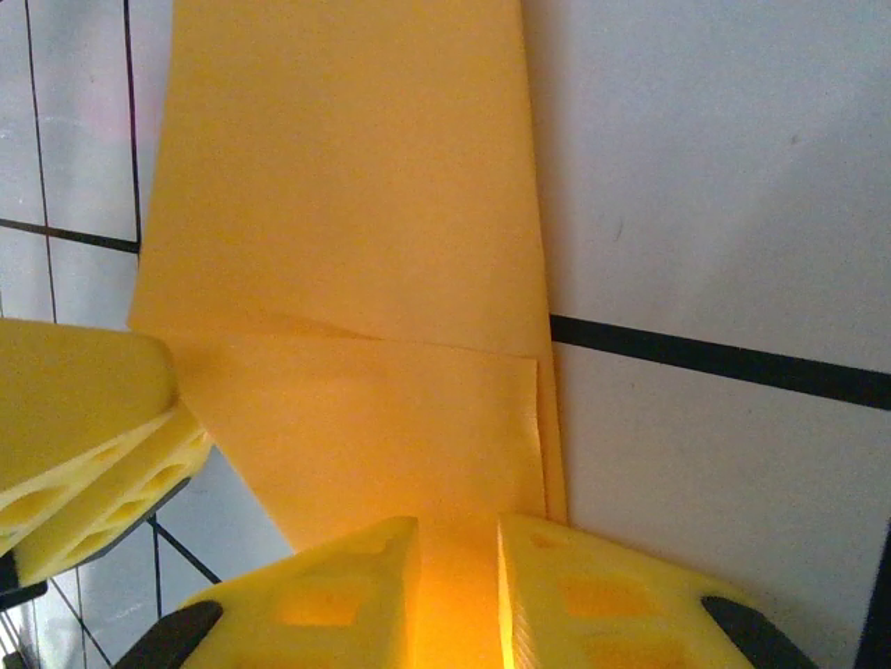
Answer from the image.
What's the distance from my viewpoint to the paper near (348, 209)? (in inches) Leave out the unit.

4.2

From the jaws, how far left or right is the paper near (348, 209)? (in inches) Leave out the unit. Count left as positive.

0.8

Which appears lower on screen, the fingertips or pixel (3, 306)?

the fingertips

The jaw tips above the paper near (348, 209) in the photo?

no

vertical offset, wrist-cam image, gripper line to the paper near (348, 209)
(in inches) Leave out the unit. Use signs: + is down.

-1.9

